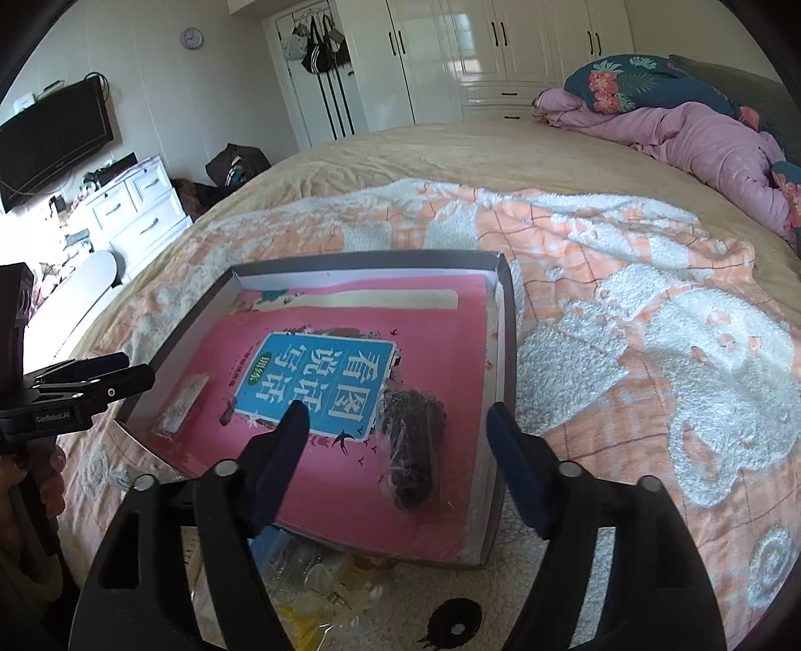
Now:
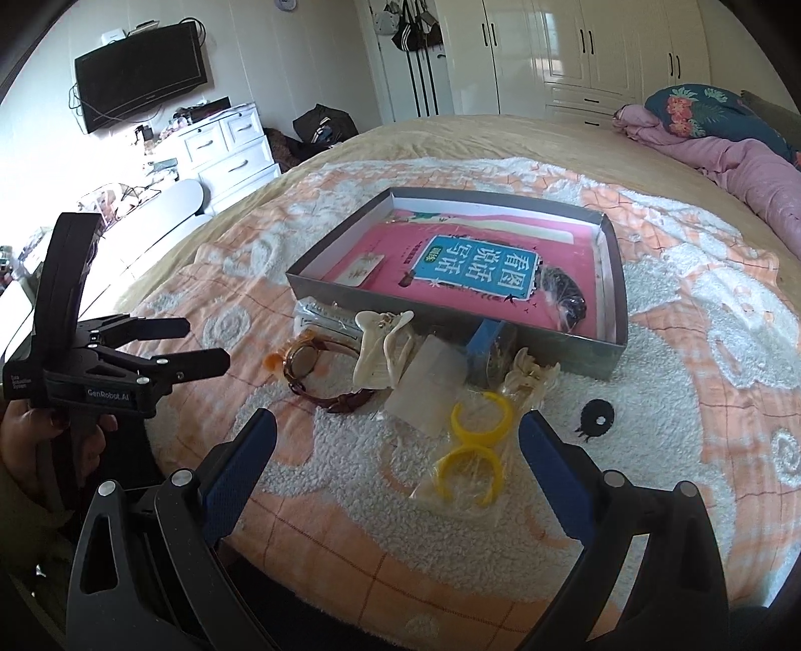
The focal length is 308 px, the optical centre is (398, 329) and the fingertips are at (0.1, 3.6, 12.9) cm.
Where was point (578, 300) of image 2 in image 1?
[416, 470]
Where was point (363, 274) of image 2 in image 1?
[182, 413]
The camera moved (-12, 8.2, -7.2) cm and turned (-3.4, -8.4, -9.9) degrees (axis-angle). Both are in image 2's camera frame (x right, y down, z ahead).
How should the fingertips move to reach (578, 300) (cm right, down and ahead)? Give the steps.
Same point in image 1: (416, 470)
Lens distortion: too large to triangulate
Depth by eye ≈ 20.6 cm
Right of the camera ≈ 13.8 cm
Down from the camera ≈ -2.3 cm
From the fingertips = (right, down, depth) − fingertips = (13.8, -2.3, 20.6) − (0.1, 3.6, 12.9) = (13.7, -5.9, 7.7) cm
Would closing now pinch that exact spot? no
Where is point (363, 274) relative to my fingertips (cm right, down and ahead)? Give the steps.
Same point in image 1: (182, 413)
Lens distortion: too large to triangulate
Depth by eye ≈ 30.3 cm
Right of the camera = (x − centre x) × depth / focal length = (363 − 398) × 30.3 / 308 = -3.4 cm
Down from the camera = (y − centre y) × depth / focal length = (274 − 329) × 30.3 / 308 = -5.4 cm
From the fingertips = (right, down, depth) − fingertips = (-3.4, -5.4, 30.3) − (0.1, 3.6, 12.9) = (-3.5, -9.0, 17.4) cm
Would closing now pinch that exact spot? no
